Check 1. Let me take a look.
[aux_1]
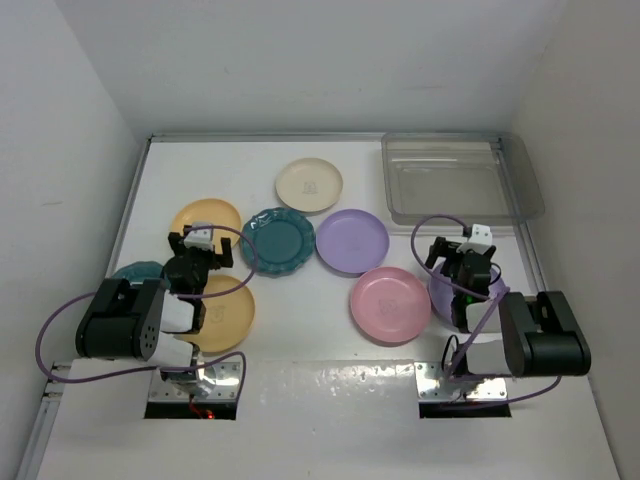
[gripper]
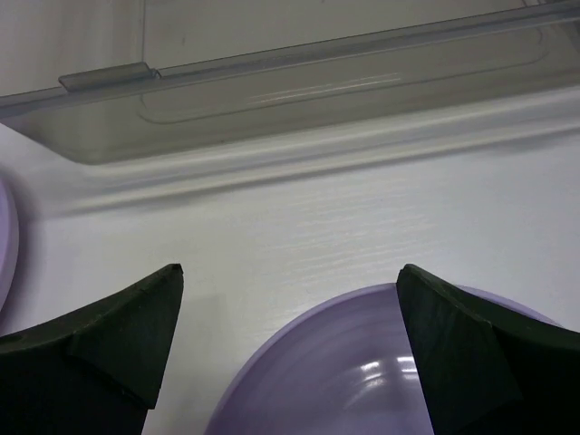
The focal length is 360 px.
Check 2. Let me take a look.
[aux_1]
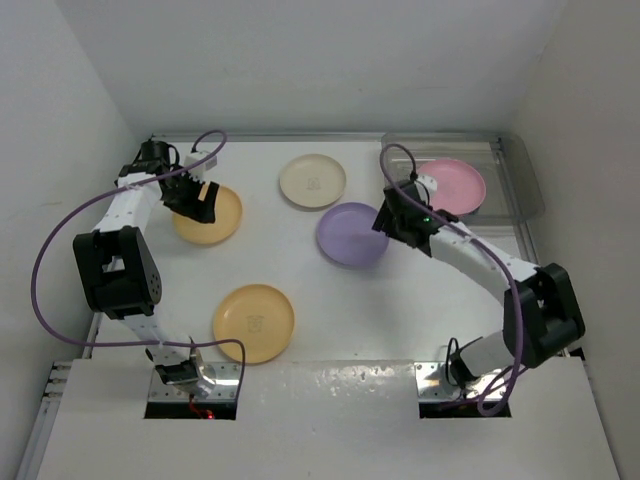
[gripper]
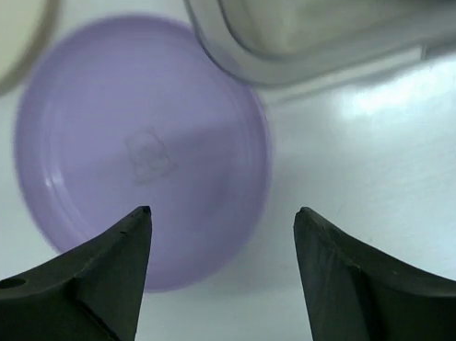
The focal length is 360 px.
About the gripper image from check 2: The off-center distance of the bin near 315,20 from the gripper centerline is 6.1 centimeters to the right.
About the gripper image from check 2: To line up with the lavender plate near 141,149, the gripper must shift left.
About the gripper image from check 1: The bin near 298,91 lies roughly 10.8 centimeters from the fingertips.
